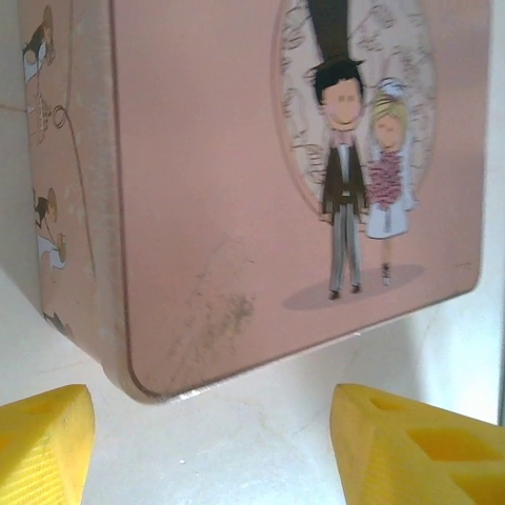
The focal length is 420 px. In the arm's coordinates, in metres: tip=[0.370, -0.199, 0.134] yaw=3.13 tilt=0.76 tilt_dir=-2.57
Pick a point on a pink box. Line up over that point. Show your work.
Pink box: at (259, 168)
Where the gripper would land: (143, 370)
Offset right in the picture ≈ 0.043 m
Offset up in the picture ≈ 0.060 m
Picture right, in the arm's axes = (cos(yaw), sin(yaw)) = (cos(3.13), sin(3.13)) = (-1.000, 0.012)
Picture up, in the arm's axes = (-sin(yaw), cos(yaw)) = (-0.012, -1.000)
Move = offset right × picture right + offset up × picture up = 0.043 × (-1.000, 0.012) + 0.060 × (-0.012, -1.000) = (-0.044, -0.059) m
Goal = tip + move = (0.370, -0.199) + (-0.044, -0.059) = (0.326, -0.258) m
Distance to move = √((-0.044)² + (-0.059)²) = 0.074 m
Lined up already (within 0.02 m)? 0.074 ≥ 0.02, so no
